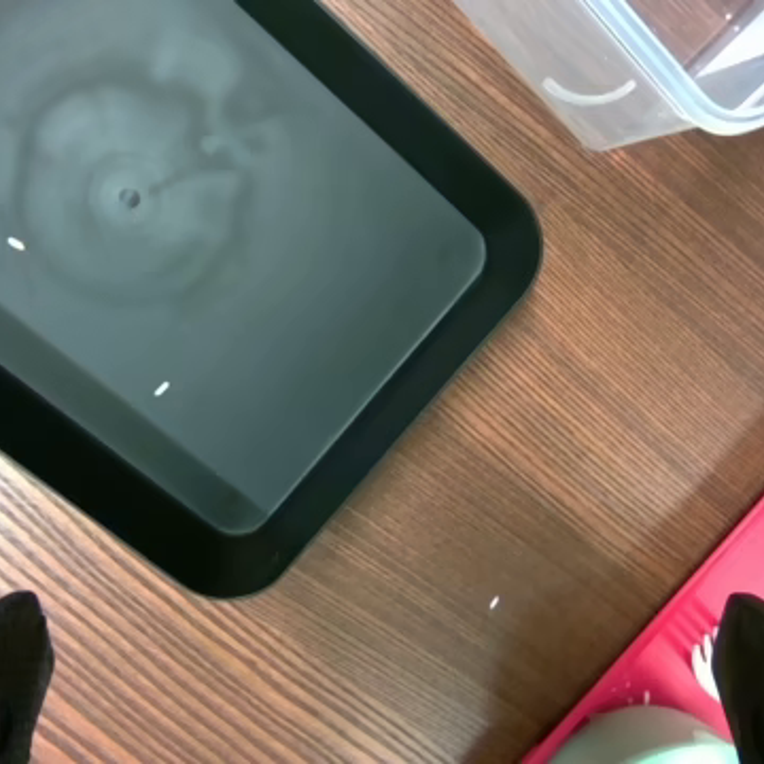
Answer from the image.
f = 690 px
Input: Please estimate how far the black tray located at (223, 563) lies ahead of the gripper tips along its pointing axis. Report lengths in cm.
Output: Looks like 14.7 cm.
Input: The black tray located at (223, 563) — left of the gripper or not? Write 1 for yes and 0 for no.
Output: 1
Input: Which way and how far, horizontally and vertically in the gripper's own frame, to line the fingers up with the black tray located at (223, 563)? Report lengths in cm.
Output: Shift 6.5 cm left and 11.5 cm down.
